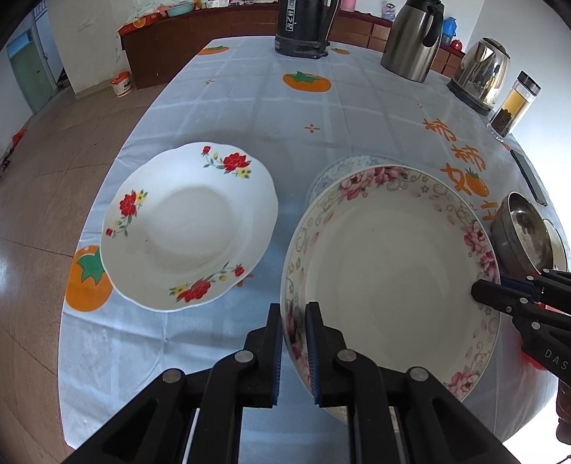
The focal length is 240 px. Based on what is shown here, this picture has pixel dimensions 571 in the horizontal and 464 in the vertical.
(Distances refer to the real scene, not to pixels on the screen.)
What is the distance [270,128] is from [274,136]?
0.064ft

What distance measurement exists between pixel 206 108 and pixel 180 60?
2332 millimetres

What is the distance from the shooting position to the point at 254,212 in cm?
21.4

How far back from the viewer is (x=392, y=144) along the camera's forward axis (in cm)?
29.9

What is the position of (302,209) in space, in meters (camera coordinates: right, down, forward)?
(0.017, -0.023, 0.235)

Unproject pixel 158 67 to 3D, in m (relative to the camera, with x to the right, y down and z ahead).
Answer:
(-1.352, -1.780, 1.787)

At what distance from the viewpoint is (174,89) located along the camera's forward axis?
361 mm

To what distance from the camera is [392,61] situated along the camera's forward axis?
0.442 metres

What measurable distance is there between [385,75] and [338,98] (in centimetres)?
22.5

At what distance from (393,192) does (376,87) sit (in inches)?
14.76

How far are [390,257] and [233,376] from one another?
13.0cm

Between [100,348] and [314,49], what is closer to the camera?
[100,348]

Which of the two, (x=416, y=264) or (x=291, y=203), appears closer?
(x=416, y=264)

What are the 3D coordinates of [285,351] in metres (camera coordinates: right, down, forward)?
(0.000, 0.092, 0.167)

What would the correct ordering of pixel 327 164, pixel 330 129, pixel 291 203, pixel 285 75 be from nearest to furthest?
pixel 291 203
pixel 327 164
pixel 330 129
pixel 285 75

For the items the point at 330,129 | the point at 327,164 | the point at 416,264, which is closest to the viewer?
the point at 416,264

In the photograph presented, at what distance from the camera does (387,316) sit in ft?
0.467

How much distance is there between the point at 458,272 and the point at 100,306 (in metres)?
0.330

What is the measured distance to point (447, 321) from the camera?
13.9cm

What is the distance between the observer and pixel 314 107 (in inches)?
12.91

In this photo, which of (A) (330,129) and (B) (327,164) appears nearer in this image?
(B) (327,164)

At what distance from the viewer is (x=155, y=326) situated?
174 mm

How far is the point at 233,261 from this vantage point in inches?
7.40
